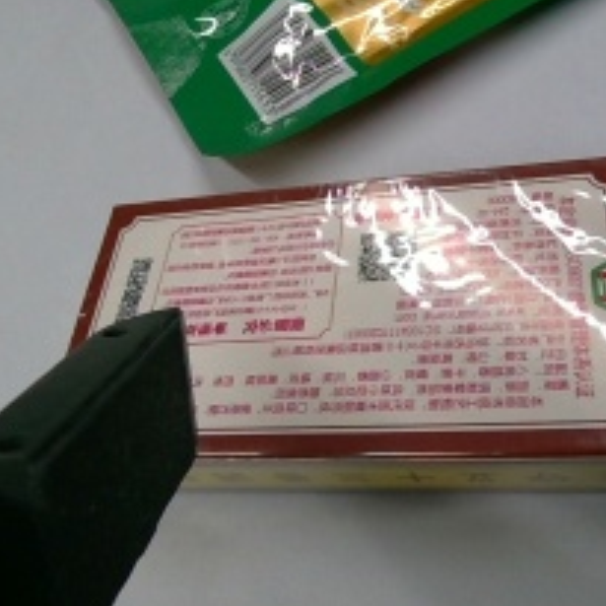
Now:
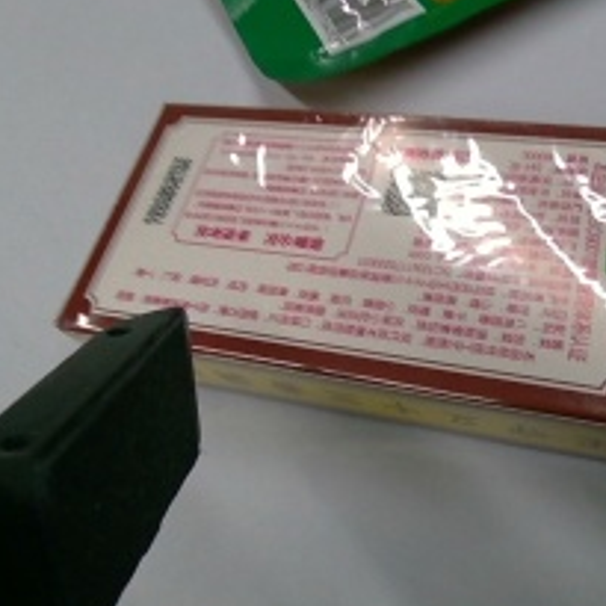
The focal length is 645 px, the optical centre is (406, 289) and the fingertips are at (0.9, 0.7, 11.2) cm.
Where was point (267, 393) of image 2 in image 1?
[270, 486]
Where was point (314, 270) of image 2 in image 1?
[301, 351]
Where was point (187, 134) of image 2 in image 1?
[144, 233]
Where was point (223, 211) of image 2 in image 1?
[194, 306]
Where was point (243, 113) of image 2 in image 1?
[198, 203]
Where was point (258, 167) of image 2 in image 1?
[223, 255]
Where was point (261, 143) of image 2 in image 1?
[222, 230]
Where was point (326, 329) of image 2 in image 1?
[325, 410]
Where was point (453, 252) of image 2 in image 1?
[439, 309]
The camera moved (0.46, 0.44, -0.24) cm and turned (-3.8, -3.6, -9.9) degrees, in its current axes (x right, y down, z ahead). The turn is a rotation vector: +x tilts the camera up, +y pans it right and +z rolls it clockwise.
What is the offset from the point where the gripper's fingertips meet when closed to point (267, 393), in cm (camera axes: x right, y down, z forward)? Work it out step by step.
Match in image 1: (270, 486)
Lens distortion: small
Corrected for the turn = (270, 486) rotated by (3.8, 3.6, 9.9) degrees = (286, 416)
Shift in y = 416 − 393 = 23 px
Pixels from centre = 416 − 289 = 127 px
Depth = (focal length × move down − pixels from centre × move ahead) ÷ shift = (645 × 0.44 − 127 × (-0.24)) ÷ 23 = (283.8 − (-30.48)) ÷ 23 = 314.28 ÷ 23 = 13.7 cm
Right of the camera = (x − centre x) × depth ÷ focal length = (267 − 406) × 13.7 ÷ 645 = -3.0 cm
Down from the camera = (y − centre y) × depth ÷ focal length = (393 − 289) × 13.7 ÷ 645 = 2.2 cm
Offset = (right, down, depth) − fingertips = (-3.0, 2.2, 13.7) − (0.9, 0.7, 11.2) = (-3.9, 1.5, 2.5) cm
Between the fingers? no
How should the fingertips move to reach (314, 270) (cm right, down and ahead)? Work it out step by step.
Match in image 1: (301, 351)
Lens distortion: small
Corrected for the turn = (301, 351) rotated by (3.8, 3.6, 9.9) degrees = (337, 293)
Shift in x = 337 − 314 = 23 px
Pixels from centre = 337 − 406 = -69 px
Depth = (focal length × move right − pixels from centre × move ahead) ÷ shift = (645 × 0.46 − (-69) × (-0.24)) ÷ 23 = (296.7 − 16.56) ÷ 23 = 280.14 ÷ 23 = 12.2 cm
Right of the camera = (x − centre x) × depth ÷ focal length = (314 − 406) × 12.2 ÷ 645 = -1.7 cm
Down from the camera = (y − centre y) × depth ÷ focal length = (270 − 289) × 12.2 ÷ 645 = -0.4 cm
Offset = (right, down, depth) − fingertips = (-1.7, -0.4, 12.2) − (0.9, 0.7, 11.2) = (-2.6, -1.1, 1.0) cm
Between the fingers? maybe
